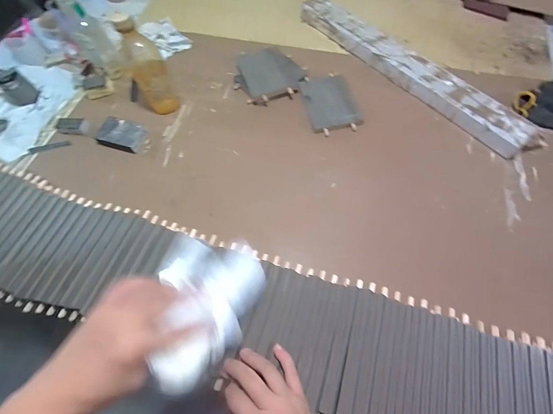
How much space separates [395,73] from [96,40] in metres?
0.748

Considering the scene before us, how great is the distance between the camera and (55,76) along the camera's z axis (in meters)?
0.766

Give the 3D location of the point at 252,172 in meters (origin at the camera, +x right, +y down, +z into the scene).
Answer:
(-0.052, -0.076, 0.593)

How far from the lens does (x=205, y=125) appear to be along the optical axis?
64.3 cm

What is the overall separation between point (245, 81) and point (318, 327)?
57.5 centimetres

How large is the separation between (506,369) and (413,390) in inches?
4.59

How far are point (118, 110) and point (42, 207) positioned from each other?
33.6 centimetres

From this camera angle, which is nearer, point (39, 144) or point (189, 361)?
point (189, 361)

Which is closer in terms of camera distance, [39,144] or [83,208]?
[83,208]

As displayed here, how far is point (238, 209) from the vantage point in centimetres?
57.0

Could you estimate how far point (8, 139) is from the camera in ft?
2.234

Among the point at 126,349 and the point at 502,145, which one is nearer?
the point at 126,349

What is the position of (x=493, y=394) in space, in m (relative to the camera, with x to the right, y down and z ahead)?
(0.259, 0.224, 0.318)

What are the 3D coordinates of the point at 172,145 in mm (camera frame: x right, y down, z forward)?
(-242, -143, 622)

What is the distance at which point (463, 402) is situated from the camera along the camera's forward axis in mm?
316

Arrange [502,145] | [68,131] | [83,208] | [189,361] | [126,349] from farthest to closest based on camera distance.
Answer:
1. [68,131]
2. [502,145]
3. [83,208]
4. [189,361]
5. [126,349]

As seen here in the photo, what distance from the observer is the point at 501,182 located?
0.539 metres

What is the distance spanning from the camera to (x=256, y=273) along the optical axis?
341 mm

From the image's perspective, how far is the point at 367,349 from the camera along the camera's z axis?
33.8cm

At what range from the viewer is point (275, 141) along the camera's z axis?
616 millimetres

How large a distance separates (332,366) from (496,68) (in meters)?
0.829

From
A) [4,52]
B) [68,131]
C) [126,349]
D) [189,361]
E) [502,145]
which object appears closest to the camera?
[126,349]

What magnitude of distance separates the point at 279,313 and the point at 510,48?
0.929 metres
